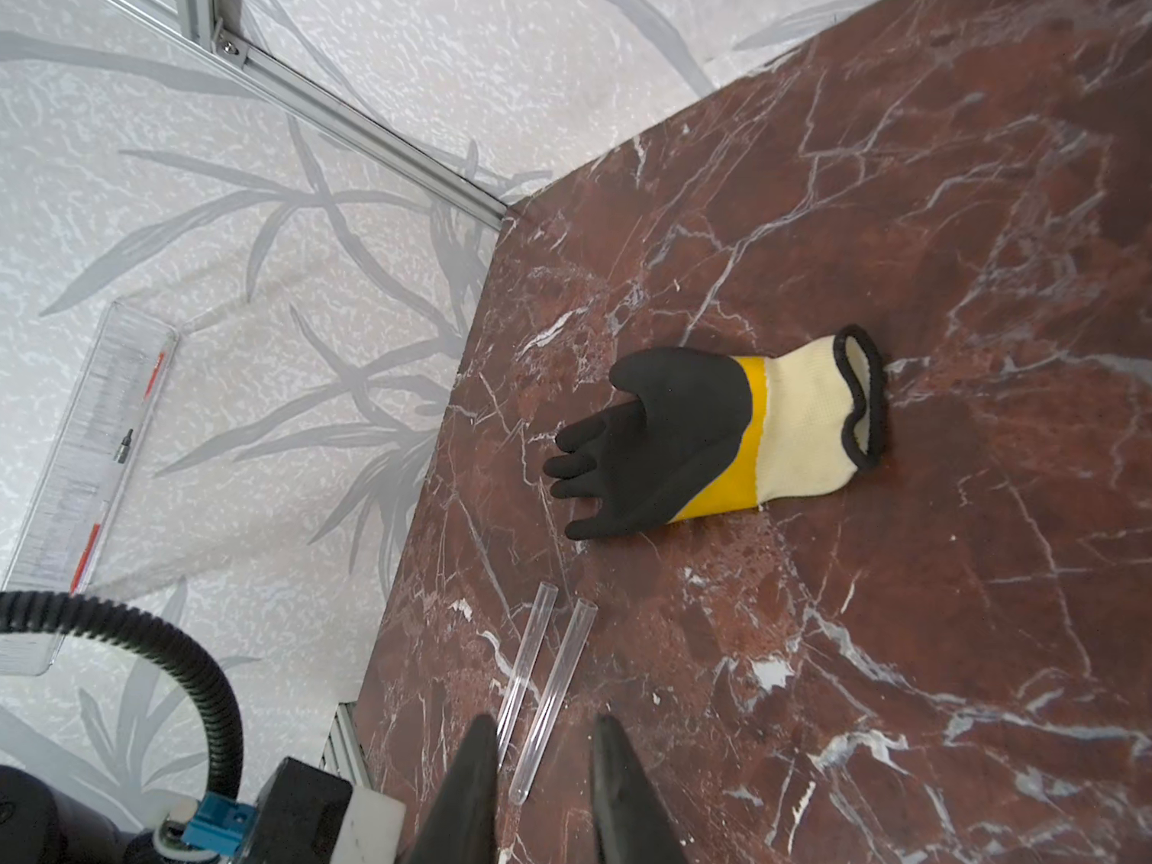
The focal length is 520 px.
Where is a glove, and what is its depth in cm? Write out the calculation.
Location: (737, 430)
Opposite edges: (699, 351), (731, 510)
Span in pixels = √((731 − 699)² + (510 − 351)²) = 162 px
Real span ≈ 9.4 cm
Distance = focal length × real span / span in pixels = 520 × 9.4 / 162 = 30.2 cm
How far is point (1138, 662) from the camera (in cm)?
16.4
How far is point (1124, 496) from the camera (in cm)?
17.5
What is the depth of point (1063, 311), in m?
0.20
